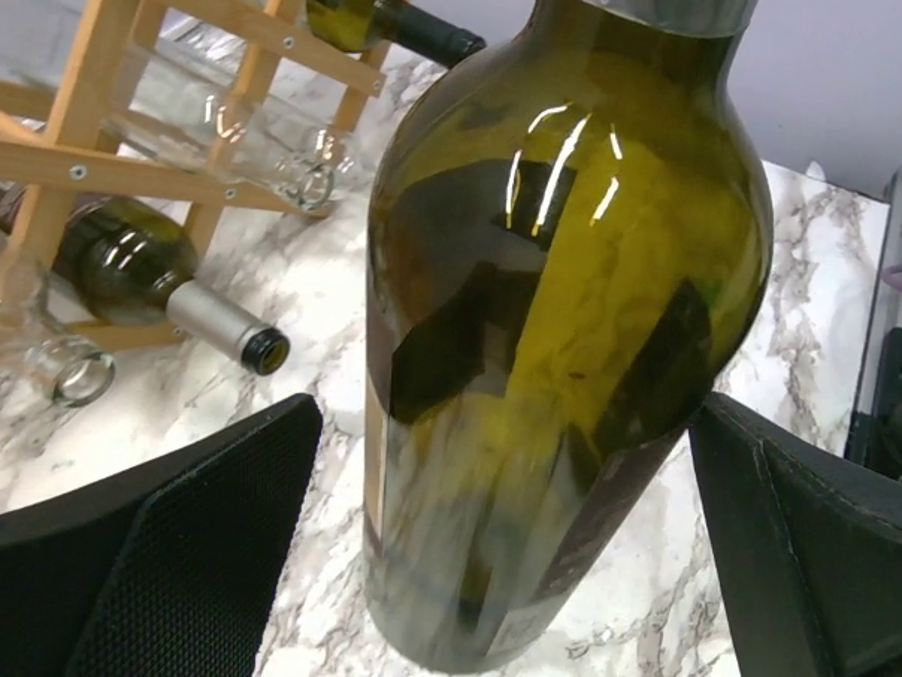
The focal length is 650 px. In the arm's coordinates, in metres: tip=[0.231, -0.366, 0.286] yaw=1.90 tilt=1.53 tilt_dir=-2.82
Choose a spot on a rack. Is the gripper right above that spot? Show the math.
Rack: at (72, 162)
Where the gripper would land: (501, 408)
Error right in the image ≈ -0.216 m
Error up in the image ≈ 0.189 m
Image right, in the arm's axes = (cos(yaw), sin(yaw)) = (cos(1.90), sin(1.90)) = (-0.323, 0.946)
Image up, in the arm's axes = (-sin(yaw), cos(yaw)) = (-0.946, -0.323)
Move = error right × image right + error up × image up = -0.216 × (-0.323, 0.946) + 0.189 × (-0.946, -0.323) = (-0.109, -0.265) m
Target = tip + move = (0.231, -0.366) + (-0.109, -0.265) = (0.122, -0.631) m
Distance to move = √((-0.109)² + (-0.265)²) = 0.287 m
Lined up (within 0.02 m)? 0.287 ≥ 0.02, so no
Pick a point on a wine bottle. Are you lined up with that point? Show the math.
Wine bottle: at (124, 262)
Where the gripper would land: (501, 408)
Error right in the image ≈ -0.213 m
Error up in the image ≈ 0.183 m
Image right, in the arm's axes = (cos(yaw), sin(yaw)) = (cos(1.90), sin(1.90)) = (-0.323, 0.946)
Image up, in the arm's axes = (-sin(yaw), cos(yaw)) = (-0.946, -0.323)
Move = error right × image right + error up × image up = -0.213 × (-0.323, 0.946) + 0.183 × (-0.946, -0.323) = (-0.104, -0.261) m
Target = tip + move = (0.231, -0.366) + (-0.104, -0.261) = (0.127, -0.627) m
Distance to move = √((-0.104)² + (-0.261)²) = 0.281 m
Lined up (within 0.02 m)? 0.281 ≥ 0.02, so no
